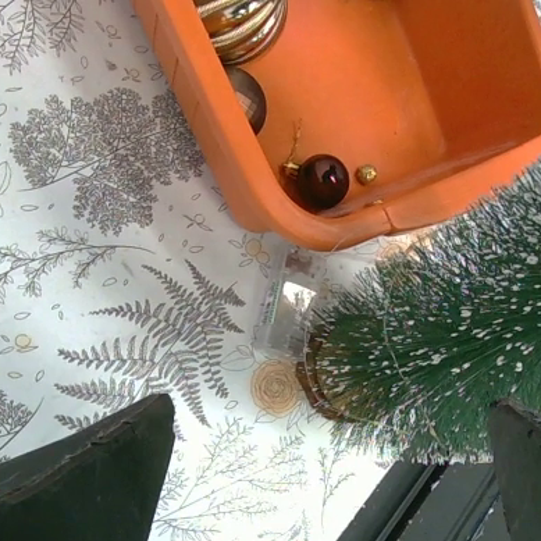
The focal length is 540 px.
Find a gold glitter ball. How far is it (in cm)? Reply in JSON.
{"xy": [365, 173], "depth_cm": 42.1}
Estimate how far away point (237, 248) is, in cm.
37.4
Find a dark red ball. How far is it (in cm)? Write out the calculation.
Location: (321, 181)
Opposite edges: (322, 155), (322, 209)
Size in pixels = 209 - 155 = 54 px
Actual size ~ 3.6 cm
Depth = focal length * actual size / size in pixels = 540 * 3.6 / 54 = 36.0 cm
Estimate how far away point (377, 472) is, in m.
0.42
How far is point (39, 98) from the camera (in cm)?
31.7
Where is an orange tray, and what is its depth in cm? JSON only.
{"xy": [435, 93], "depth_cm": 46.1}
